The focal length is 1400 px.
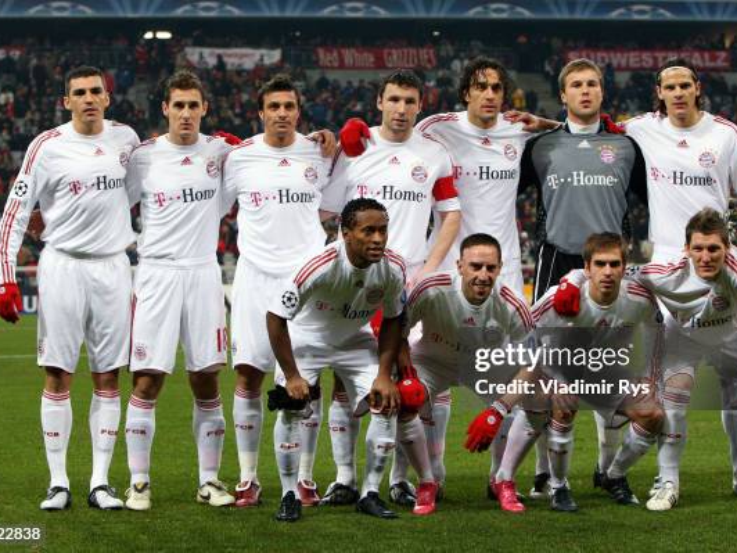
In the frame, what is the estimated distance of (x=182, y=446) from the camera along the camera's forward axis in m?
10.7

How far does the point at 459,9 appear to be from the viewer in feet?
127

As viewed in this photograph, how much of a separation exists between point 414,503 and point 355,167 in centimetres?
204

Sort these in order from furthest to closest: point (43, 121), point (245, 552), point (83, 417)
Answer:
1. point (43, 121)
2. point (83, 417)
3. point (245, 552)

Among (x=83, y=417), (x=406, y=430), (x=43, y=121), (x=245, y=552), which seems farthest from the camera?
(x=43, y=121)

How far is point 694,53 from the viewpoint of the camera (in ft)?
135

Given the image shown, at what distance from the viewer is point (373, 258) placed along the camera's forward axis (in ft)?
24.1

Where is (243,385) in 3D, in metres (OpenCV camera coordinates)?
(-0.73, 0.64, 8.17)

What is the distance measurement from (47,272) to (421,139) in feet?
7.75

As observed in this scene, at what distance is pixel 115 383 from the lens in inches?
322

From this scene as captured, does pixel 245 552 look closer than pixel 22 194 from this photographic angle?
Yes

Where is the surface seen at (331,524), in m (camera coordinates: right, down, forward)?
(-0.19, 1.30, 7.35)

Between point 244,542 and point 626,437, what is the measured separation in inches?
100

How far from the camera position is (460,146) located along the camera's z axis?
8.70 meters

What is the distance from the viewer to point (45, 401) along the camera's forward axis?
8089 millimetres

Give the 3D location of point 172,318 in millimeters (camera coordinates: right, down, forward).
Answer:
(-1124, 238, 8066)

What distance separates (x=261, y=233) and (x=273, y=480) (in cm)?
180

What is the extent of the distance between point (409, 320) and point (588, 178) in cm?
142

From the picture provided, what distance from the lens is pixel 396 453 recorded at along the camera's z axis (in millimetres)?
8225

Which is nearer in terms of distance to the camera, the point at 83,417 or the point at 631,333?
the point at 631,333

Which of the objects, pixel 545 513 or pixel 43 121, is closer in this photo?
pixel 545 513

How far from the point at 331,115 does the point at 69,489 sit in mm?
29317

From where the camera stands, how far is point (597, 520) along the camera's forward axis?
7492 millimetres
